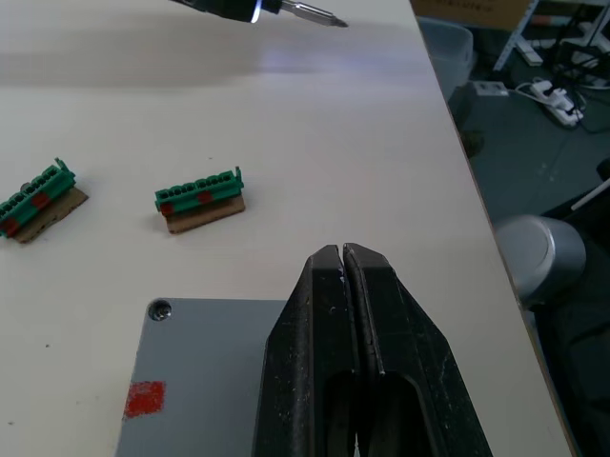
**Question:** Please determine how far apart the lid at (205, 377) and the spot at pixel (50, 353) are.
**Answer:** 10.2 cm

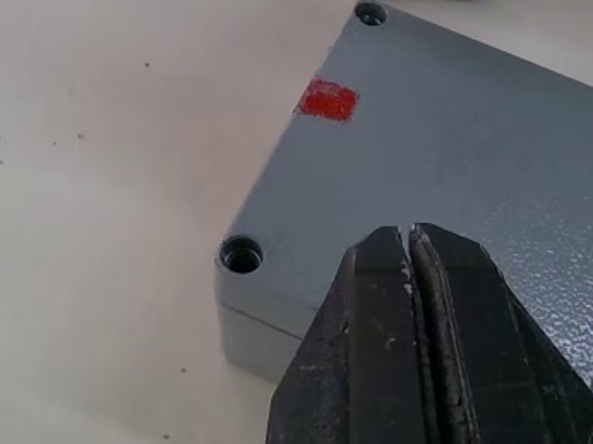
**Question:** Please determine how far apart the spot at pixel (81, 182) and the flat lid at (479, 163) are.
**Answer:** 11.2 cm

